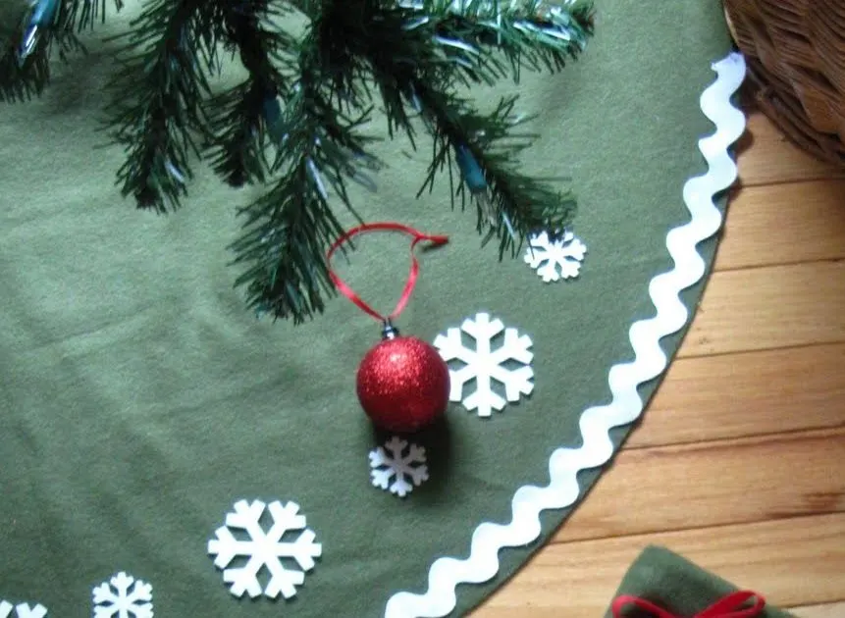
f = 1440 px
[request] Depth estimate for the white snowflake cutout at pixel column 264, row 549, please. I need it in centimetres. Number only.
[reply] 92.3
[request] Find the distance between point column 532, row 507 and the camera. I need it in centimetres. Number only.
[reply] 93.0
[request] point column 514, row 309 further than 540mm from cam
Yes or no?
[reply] yes
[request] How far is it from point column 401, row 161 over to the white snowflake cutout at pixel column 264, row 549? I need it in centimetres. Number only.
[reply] 28.7
